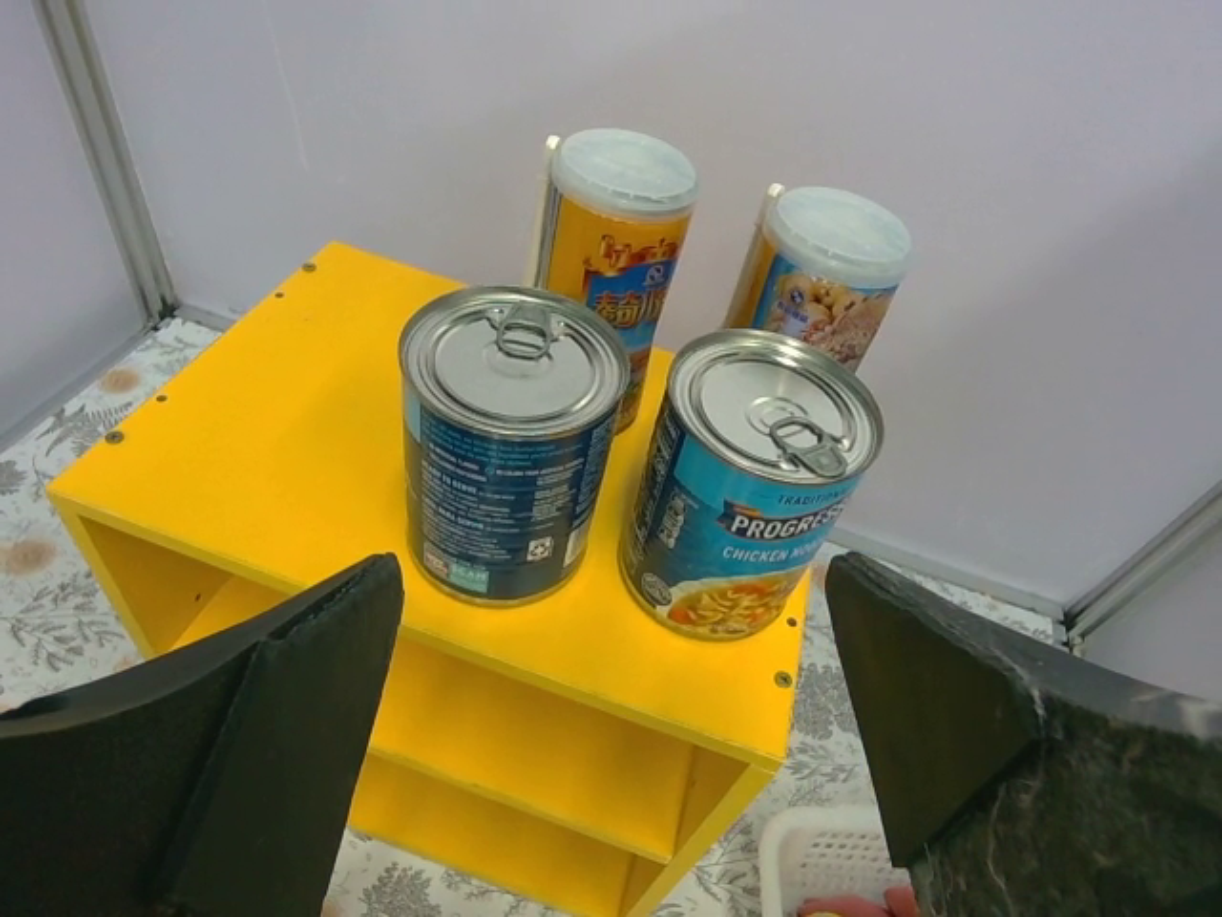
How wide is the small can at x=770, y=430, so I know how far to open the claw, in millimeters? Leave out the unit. 77
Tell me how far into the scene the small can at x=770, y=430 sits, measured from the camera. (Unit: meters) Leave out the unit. 0.282
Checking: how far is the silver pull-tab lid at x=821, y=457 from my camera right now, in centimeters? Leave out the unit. 27.6
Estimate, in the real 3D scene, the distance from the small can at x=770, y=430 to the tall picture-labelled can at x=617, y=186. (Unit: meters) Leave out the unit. 0.123
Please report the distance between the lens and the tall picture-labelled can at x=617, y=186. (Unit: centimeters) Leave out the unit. 31.3
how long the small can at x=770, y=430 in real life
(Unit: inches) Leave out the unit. 5.3
